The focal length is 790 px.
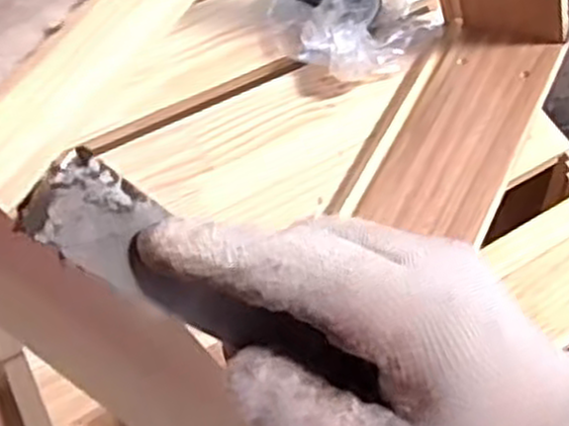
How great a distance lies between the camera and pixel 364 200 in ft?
2.00

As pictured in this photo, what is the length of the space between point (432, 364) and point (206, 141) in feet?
1.60

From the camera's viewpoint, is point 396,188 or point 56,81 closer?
point 56,81

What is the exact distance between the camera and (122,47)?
9.20 inches

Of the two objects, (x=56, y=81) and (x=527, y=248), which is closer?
(x=56, y=81)

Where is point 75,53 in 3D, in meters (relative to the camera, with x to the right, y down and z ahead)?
(-0.055, -0.044, 0.230)

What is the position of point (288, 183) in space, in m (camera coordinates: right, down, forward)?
(0.006, -0.024, 0.654)

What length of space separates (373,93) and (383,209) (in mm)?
129

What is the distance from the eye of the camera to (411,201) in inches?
23.54

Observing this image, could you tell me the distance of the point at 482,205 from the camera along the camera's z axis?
575 mm

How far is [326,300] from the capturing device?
0.693 feet

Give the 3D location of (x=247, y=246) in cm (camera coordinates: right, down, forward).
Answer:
(-0.8, 0.8, 21.5)

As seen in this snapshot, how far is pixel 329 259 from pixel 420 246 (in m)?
0.03

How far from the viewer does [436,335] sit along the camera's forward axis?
212mm

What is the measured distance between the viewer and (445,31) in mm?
698

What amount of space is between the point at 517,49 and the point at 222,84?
0.837 feet

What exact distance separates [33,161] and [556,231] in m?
0.47

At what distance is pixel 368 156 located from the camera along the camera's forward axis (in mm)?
644

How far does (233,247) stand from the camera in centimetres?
21.6

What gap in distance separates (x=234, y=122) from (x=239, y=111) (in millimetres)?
12
